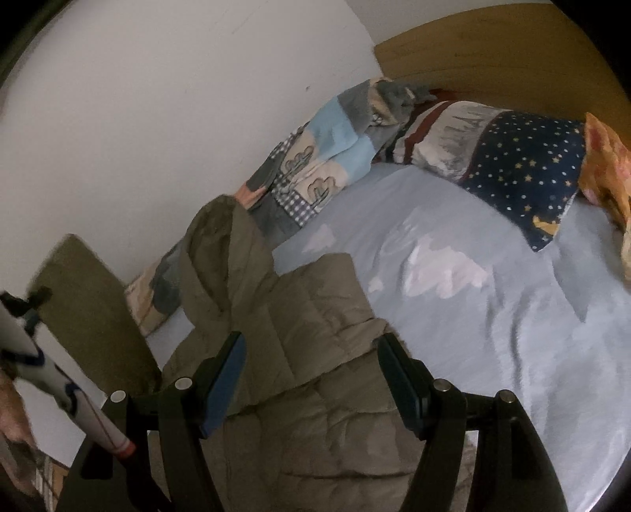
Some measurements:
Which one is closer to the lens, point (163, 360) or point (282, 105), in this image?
Point (163, 360)

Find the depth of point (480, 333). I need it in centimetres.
22.9 cm

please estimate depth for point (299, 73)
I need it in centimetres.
82.6 cm

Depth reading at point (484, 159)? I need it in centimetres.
37.5 cm

